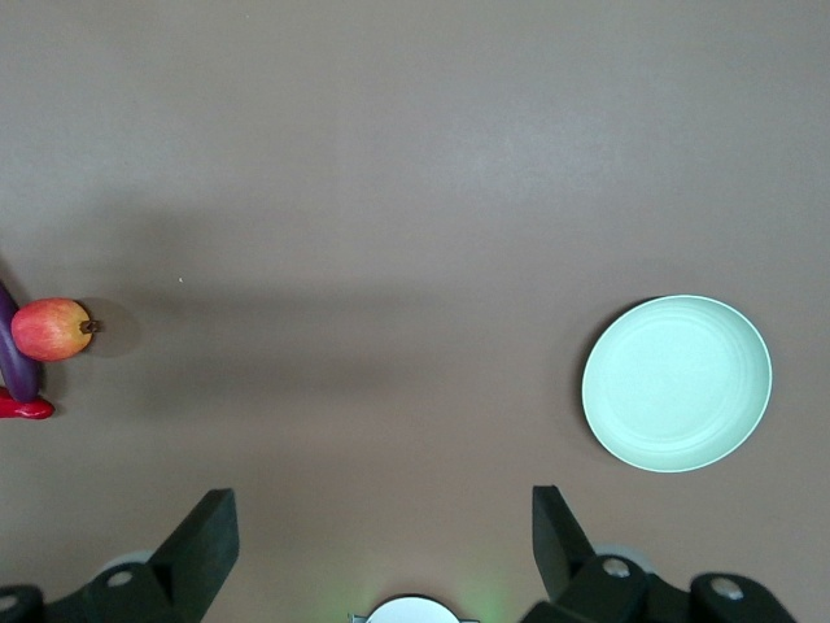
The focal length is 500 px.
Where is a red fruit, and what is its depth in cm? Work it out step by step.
Pixel: (53, 330)
Edges: (37, 301), (70, 358)
Size in pixels = √((70 - 37)² + (358 - 301)²) = 66 px
True size ≈ 7.6 cm
Depth = focal length × true size / size in pixels = 500 × 7.6 / 66 = 57.6 cm
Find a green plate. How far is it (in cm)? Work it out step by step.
Pixel: (678, 375)
Edges: (582, 383), (770, 383)
Size in pixels = 770 - 582 = 188 px
True size ≈ 22.6 cm
Depth = focal length × true size / size in pixels = 500 × 22.6 / 188 = 60.1 cm
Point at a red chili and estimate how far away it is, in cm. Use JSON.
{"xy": [39, 409], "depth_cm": 64.1}
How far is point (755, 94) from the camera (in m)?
0.555
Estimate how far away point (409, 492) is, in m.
0.673
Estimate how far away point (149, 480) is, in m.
0.690
